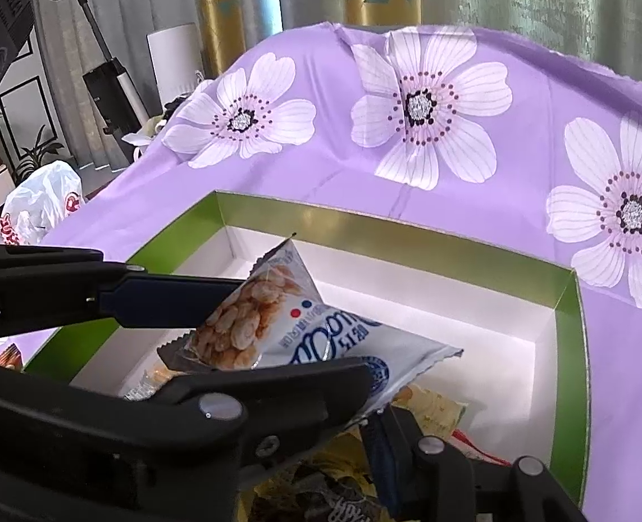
Input: Check whether the distance from the camera to point (175, 104) exceeds 10 inches.
A. Yes
B. No
Output: A. Yes
Input: From the camera, how far is point (371, 293)?
A. 10.1 inches
B. 7.0 inches
C. 3.4 inches
D. 4.9 inches
Output: A. 10.1 inches
Input: From the camera's point of view, how much farther is point (105, 34) than point (326, 46)?
A. 26.0 inches
B. 44.8 inches
C. 15.0 inches
Output: A. 26.0 inches
Input: What's the extra depth of point (321, 89) beyond point (307, 231)?
A. 5.1 inches
B. 8.6 inches
C. 1.8 inches
D. 3.0 inches
Output: B. 8.6 inches
Input: How far are point (119, 172) and point (105, 34) from each other?
A. 60.5 inches
B. 31.2 inches
C. 117.3 inches
Output: B. 31.2 inches
Input: So how far away from us is point (119, 172) in this picture?
A. 40.9 inches
B. 101.1 inches
C. 64.3 inches
D. 158.9 inches
Output: C. 64.3 inches
Input: How far off is point (321, 89) from point (307, 231)?
A. 6.3 inches
B. 12.6 inches
Output: B. 12.6 inches
Input: what's the real distance point (175, 104) to point (371, 293)
A. 38.5 inches
B. 23.9 inches
Output: B. 23.9 inches
